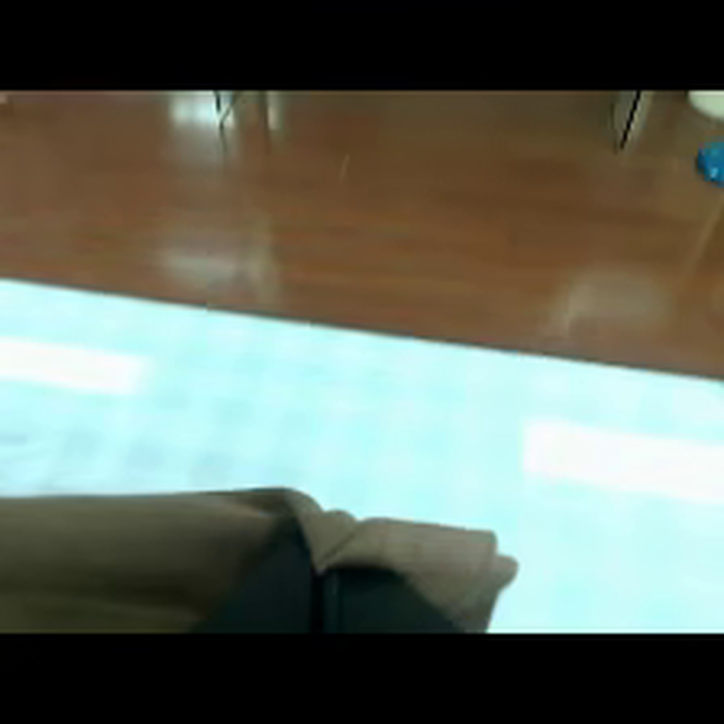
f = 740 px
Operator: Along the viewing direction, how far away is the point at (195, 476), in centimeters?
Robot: Around 77.5 centimeters
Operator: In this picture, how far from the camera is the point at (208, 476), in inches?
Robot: Around 30.5 inches
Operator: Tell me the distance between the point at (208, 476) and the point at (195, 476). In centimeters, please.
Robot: Around 1.4 centimeters
